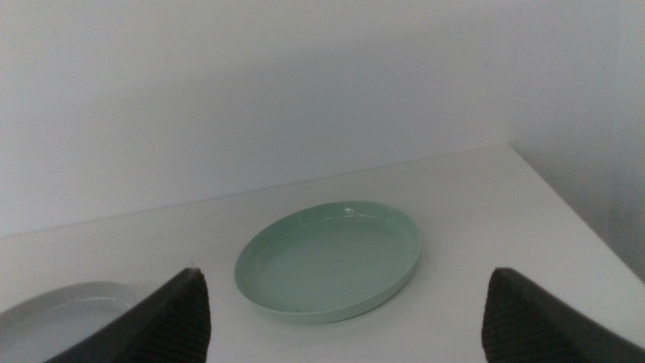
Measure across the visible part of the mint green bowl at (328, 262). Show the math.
True span ≈ 18.0 cm
Edge pixels: (236, 281), (420, 244)
Span in pixels = √((420 - 236)² + (281 - 244)²) = 188 px
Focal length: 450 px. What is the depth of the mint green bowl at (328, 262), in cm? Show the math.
Distance = focal length · true span / span in pixels = 450 · 18.0 / 188 = 43.1 cm
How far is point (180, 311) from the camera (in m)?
0.099
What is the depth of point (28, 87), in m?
0.599
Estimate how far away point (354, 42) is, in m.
0.571
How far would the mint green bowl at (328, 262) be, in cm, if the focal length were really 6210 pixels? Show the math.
Distance = focal length · true span / span in pixels = 6210 · 18.0 / 188 = 594.6 cm
